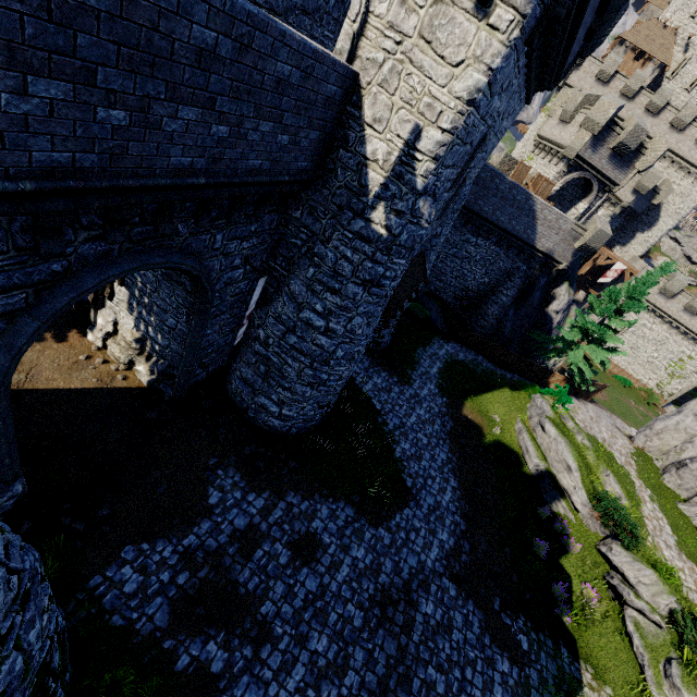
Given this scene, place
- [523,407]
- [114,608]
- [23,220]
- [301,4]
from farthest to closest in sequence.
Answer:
[523,407], [301,4], [114,608], [23,220]

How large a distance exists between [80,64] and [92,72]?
0.45 feet

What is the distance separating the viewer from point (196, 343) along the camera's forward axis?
10.8 m

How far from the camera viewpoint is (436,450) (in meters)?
16.8

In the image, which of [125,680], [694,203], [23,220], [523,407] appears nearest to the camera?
[23,220]

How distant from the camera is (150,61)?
431 cm

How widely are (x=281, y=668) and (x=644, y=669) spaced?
511 inches

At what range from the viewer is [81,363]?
39.7 ft

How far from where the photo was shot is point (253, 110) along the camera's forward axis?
6211mm

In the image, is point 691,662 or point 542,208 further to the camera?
point 542,208

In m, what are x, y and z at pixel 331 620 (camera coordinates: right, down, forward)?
(-0.48, 7.72, 9.91)

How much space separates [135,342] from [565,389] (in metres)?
22.9

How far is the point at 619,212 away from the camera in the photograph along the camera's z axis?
125 ft

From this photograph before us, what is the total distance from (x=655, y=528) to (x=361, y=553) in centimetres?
1540

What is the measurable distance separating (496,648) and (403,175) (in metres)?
14.6

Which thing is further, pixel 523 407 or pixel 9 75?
pixel 523 407

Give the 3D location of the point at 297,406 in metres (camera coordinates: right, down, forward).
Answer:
(-1.88, 2.16, 12.91)

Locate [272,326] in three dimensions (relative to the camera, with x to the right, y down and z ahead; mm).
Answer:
(-2532, -747, 11656)

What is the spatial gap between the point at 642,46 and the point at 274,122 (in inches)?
2320

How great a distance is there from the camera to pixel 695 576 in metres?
15.3

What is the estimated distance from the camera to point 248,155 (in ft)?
22.5

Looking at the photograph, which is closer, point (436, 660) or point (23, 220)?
point (23, 220)

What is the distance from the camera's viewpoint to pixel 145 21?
13.1 feet
